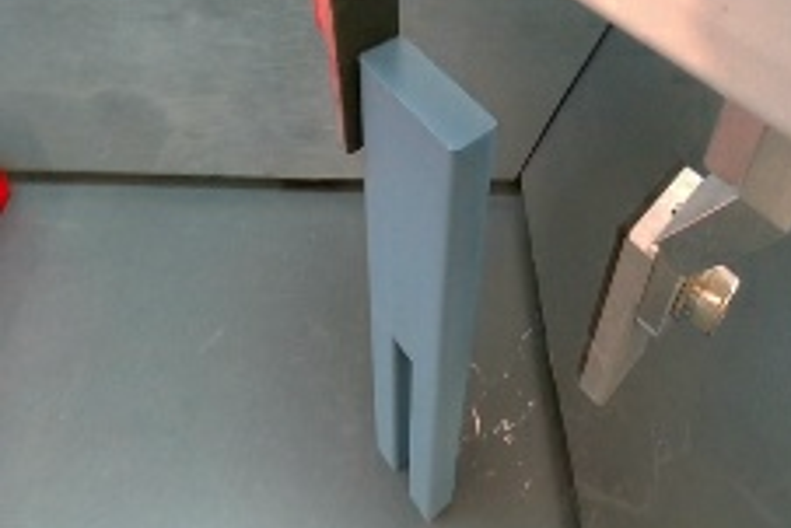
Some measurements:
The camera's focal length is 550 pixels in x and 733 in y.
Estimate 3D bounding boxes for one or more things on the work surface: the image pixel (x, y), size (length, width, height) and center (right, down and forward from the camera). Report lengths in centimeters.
blue rectangular block: [428, 148], [4.0, 1.5, 14.9], [0.8, 2.8, 19.4] cm

